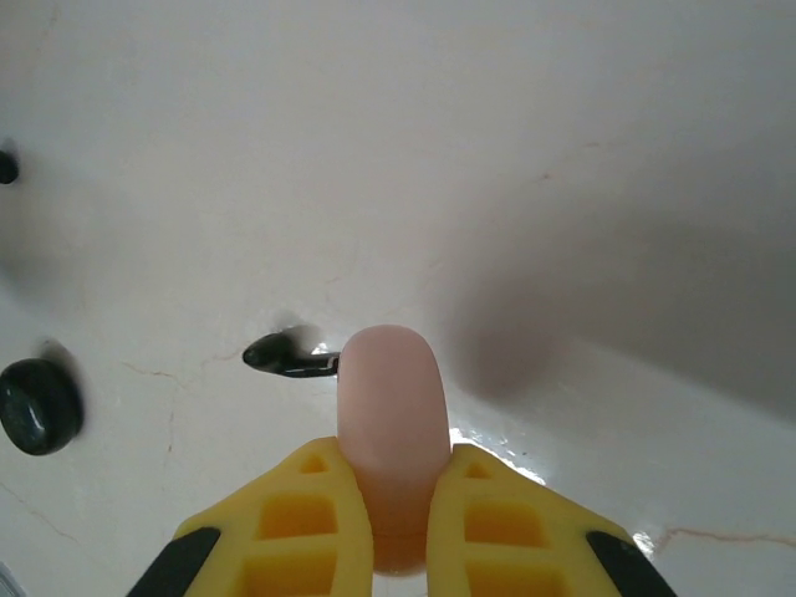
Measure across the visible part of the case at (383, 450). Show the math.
True size ≈ 1.9 cm
Endpoints: (341, 450), (450, 450)
Size in the image = 450 − 341 = 109 px
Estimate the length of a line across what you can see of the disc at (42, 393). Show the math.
True size ≈ 4.7 cm
Endpoints: (42, 358), (42, 454)
Size in the image = 454 − 358 = 96 px
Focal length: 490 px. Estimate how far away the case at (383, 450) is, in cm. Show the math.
Depth = focal length × true size / size in the image = 490 × 1.9 / 109 = 8.5 cm
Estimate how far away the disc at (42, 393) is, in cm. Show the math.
Depth = focal length × true size / size in the image = 490 × 4.7 / 96 = 24.0 cm
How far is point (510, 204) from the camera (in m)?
0.124
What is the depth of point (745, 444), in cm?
10.7
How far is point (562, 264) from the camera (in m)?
0.120
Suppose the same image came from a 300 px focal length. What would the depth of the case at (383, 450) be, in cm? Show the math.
Depth = focal length × true size / size in the image = 300 × 1.9 / 109 = 5.2 cm
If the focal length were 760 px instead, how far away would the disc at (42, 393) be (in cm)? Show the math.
Depth = focal length × true size / size in the image = 760 × 4.7 / 96 = 37.2 cm
